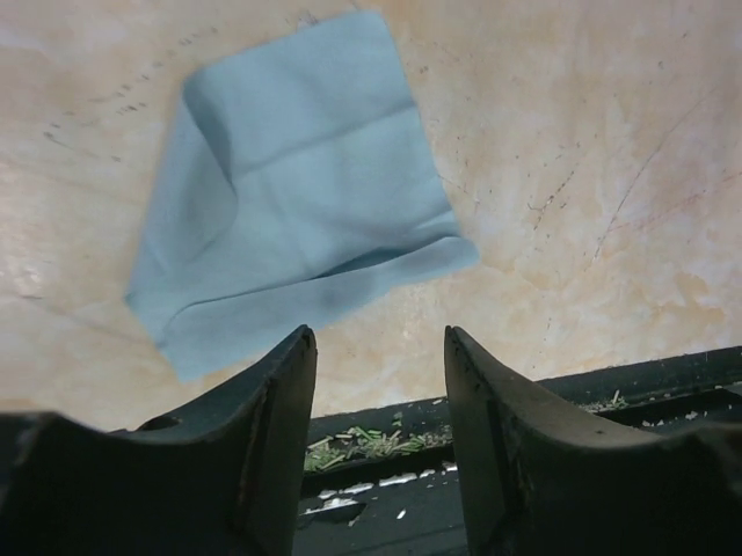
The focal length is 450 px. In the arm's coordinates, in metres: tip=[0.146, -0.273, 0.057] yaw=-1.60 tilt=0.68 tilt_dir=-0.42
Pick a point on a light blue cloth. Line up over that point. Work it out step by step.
Light blue cloth: pixel (299, 203)
Spot straight below the gripper: (346, 295)
Offset right in the image ≈ -0.018 m
Offset up in the image ≈ 0.040 m
Image right, in the arm's axes = (cos(yaw), sin(yaw)) = (cos(-1.60), sin(-1.60)) = (-0.029, -1.000)
Image up, in the arm's axes = (-sin(yaw), cos(yaw)) = (1.000, -0.029)
Move = offset right · image right + offset up · image up = -0.018 · (-0.029, -1.000) + 0.040 · (1.000, -0.029) = (0.041, 0.017) m
New position = tip + move = (0.146, -0.273) + (0.041, 0.017) = (0.187, -0.256) m
Distance to move = √(0.041² + 0.017²) = 0.044 m
Already lined up (within 0.02 m)? 0.044 ≥ 0.02, so no
